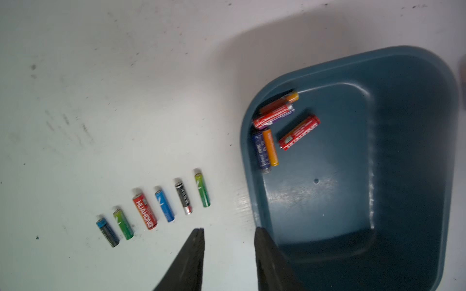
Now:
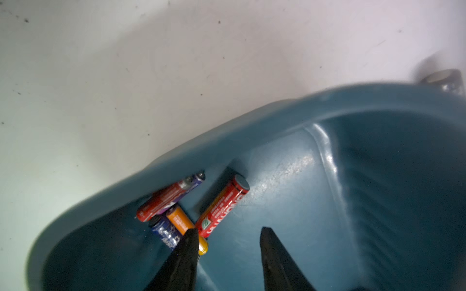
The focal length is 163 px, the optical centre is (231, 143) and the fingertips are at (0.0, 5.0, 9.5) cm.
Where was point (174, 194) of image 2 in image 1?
[282, 112]
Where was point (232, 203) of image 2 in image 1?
[309, 128]
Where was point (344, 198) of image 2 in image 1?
[371, 145]
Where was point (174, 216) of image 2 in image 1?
[268, 133]
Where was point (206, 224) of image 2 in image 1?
[288, 140]
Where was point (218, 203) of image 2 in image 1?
[300, 127]
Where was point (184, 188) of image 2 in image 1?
[289, 109]
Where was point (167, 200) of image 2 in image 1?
[276, 115]
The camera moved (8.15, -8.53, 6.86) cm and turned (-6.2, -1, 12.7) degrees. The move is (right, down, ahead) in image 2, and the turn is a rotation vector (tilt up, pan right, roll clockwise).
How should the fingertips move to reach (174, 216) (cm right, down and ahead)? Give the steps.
Same point in image 1: (268, 133)
Lens distortion: small
With the camera's turn undone = (268, 133) rotated by (6.2, 1, -12.7) degrees = (266, 107)
Disparity in y = 107 − 216 = -109 px
Pixels from centre = 107 − 143 = -36 px
Depth = (focal length × move down − pixels from centre × move ahead) / disparity = (163 × (-8.53) − (-36) × 6.86) / (-109) = (-1390.39 − (-246.96)) / (-109) = -1143.43 / (-109) = 10.5 cm
Right of the camera ≈ -3.6 cm
Down from the camera ≈ 4.4 cm
From the fingertips = (right, down, depth) − fingertips = (-3.6, 4.4, 10.5) − (0.0, 5.0, 9.5) = (-3.6, -0.6, 1.0) cm
Between the fingers? maybe
